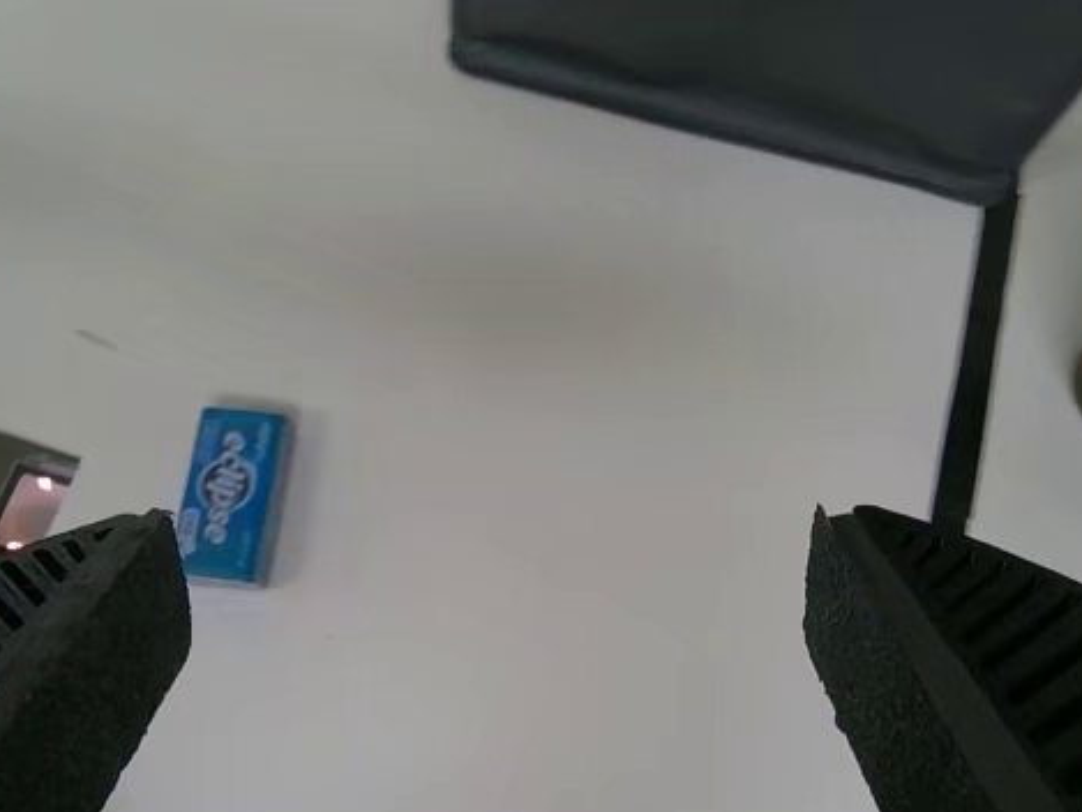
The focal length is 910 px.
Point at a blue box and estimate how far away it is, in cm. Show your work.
Pixel: (229, 501)
Edge pixels: (217, 581), (244, 410)
Size in the image = √((244 - 217)² + (581 - 410)²) = 173 px
True size ≈ 7.6 cm
Distance from the camera = focal length · true size / size in the image = 910 · 7.6 / 173 = 40.0 cm
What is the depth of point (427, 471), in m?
0.419
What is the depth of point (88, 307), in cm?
43.8
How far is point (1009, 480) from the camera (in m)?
0.424
